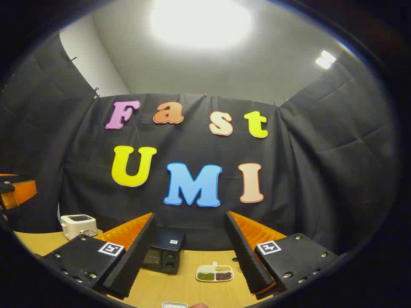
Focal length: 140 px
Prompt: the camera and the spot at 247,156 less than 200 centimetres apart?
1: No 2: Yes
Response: 2

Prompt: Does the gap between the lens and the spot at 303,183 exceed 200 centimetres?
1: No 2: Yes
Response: 1

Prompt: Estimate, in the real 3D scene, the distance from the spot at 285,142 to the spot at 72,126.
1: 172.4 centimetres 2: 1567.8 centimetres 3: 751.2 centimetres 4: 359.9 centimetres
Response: 1

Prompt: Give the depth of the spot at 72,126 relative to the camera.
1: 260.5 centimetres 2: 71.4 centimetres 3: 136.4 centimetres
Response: 2

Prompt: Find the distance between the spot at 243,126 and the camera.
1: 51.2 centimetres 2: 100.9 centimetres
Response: 2

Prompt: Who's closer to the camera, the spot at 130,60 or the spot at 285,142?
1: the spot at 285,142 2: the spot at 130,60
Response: 1

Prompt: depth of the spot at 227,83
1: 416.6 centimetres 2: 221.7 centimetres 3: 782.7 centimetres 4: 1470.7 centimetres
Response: 2

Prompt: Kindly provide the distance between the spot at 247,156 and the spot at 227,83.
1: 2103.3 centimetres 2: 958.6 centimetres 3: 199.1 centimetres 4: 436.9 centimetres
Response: 3

